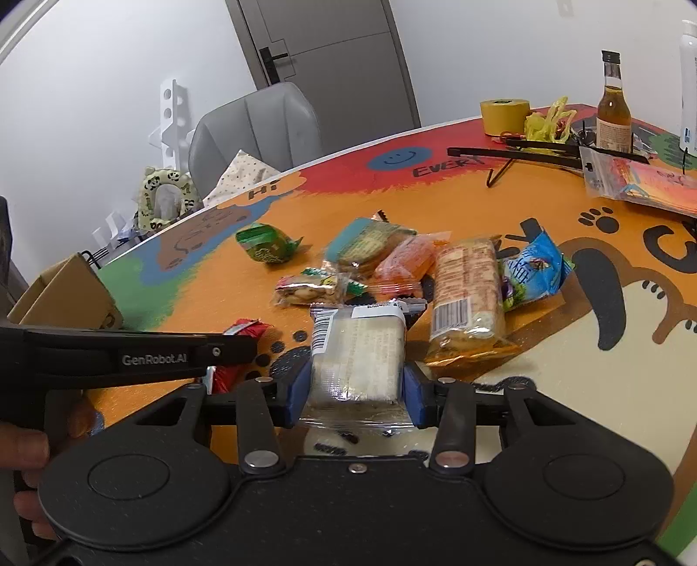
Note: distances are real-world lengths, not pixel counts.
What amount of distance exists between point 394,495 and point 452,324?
4.81 inches

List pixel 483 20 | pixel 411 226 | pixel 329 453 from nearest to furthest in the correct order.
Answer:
pixel 329 453, pixel 411 226, pixel 483 20

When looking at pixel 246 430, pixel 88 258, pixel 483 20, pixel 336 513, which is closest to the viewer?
pixel 336 513

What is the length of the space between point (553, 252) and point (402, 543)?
17.9 centimetres

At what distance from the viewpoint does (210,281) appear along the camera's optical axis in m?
0.319

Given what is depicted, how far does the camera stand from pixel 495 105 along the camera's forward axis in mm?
395

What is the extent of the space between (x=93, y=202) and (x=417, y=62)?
2.221m

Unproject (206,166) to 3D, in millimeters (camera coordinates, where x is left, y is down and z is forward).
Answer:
(503, -405, 955)

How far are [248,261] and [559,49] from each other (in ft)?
2.984

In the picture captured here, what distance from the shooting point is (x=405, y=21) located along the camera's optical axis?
4.287ft

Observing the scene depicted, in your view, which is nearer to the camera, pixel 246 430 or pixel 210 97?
pixel 246 430

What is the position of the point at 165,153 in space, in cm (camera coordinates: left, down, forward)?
(110.2, -77.3, 152.9)

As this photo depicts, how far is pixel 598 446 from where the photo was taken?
0.166 feet

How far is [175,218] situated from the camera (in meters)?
1.585

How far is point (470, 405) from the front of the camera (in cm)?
8.1

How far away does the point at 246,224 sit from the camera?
0.406 metres

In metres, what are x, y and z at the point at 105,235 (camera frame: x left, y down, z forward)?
(1.590, -0.334, 1.592)

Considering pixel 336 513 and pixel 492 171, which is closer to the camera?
pixel 336 513

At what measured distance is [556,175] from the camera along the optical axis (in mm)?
298

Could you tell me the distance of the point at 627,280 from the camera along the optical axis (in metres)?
0.171

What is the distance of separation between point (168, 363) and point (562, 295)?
0.222m

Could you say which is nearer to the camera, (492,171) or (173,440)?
(173,440)

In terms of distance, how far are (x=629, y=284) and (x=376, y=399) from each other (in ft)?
0.630
